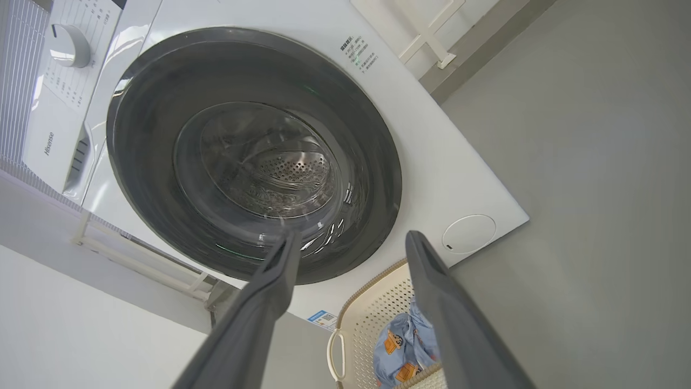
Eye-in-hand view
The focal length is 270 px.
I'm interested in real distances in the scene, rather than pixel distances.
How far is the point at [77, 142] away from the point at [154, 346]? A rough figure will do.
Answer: Around 52 in.
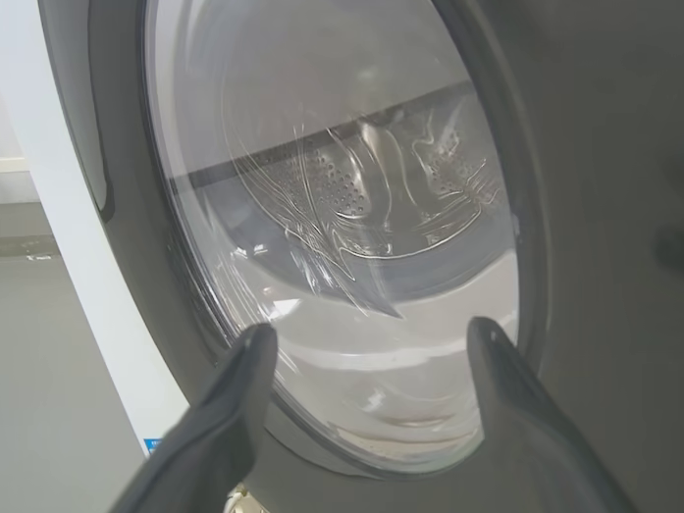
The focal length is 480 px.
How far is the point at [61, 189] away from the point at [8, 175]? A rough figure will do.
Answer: Around 45 in.
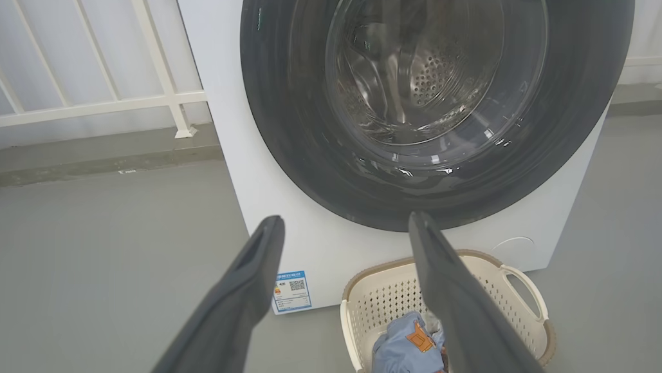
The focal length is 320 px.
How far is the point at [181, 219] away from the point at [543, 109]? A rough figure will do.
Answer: Around 36 in.
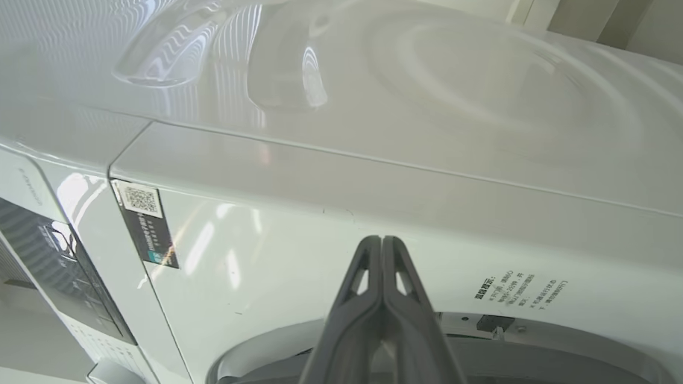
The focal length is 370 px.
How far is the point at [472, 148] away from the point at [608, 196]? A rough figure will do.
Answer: Around 4 in.
